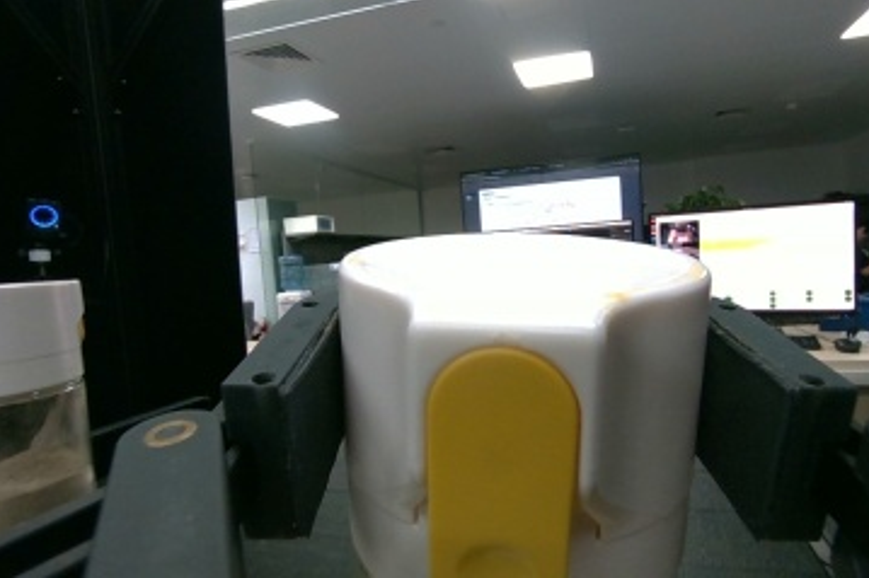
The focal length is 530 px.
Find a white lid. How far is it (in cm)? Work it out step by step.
Location: (18, 320)
Edge pixels: (13, 283), (20, 392)
Size in the image = sqrt((20 - 13)^2 + (392 - 283)^2) = 109 px
True size ≈ 4.1 cm
Distance from the camera = focal length * true size / size in the image = 530 * 4.1 / 109 = 19.9 cm
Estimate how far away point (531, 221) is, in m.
4.21
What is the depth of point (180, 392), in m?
1.26
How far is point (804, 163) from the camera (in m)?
5.61
